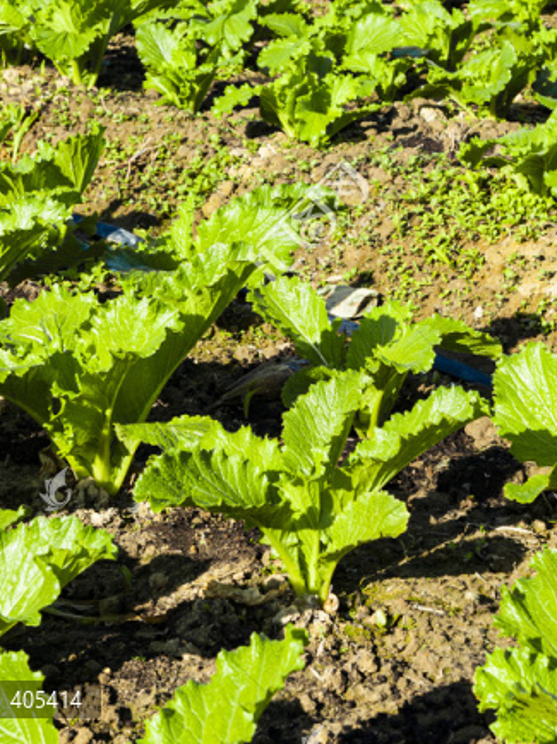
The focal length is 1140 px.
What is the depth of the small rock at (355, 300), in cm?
441.4
